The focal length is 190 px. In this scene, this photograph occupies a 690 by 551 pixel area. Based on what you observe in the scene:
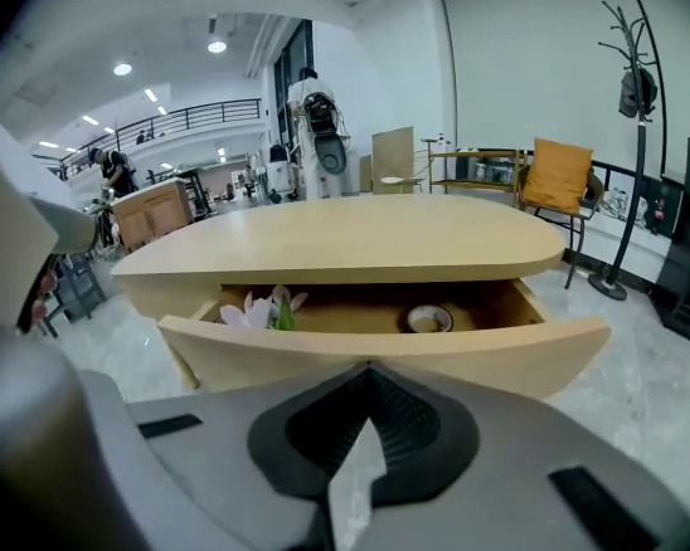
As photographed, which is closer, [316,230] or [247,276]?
[247,276]

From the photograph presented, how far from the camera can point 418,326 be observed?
0.660 feet

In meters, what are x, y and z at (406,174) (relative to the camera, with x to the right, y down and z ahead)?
(0.622, -1.064, 1.768)

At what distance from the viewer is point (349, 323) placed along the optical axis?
225 millimetres

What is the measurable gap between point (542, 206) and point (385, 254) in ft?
3.982

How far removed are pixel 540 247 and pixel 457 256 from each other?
107 millimetres

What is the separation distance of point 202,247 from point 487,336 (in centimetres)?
37.6

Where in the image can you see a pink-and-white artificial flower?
(254, 311)

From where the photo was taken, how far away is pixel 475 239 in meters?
0.168

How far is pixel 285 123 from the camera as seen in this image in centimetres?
472.9

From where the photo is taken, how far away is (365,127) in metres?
2.003

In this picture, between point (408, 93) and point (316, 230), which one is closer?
point (316, 230)

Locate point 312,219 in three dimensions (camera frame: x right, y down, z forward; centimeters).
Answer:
(-5.8, -9.9, 32.9)

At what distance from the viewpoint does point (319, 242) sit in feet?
0.689

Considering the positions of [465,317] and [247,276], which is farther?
[465,317]

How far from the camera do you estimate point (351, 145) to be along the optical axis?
2.337 m

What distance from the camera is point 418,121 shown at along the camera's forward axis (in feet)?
4.666

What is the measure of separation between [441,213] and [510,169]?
1.684 meters
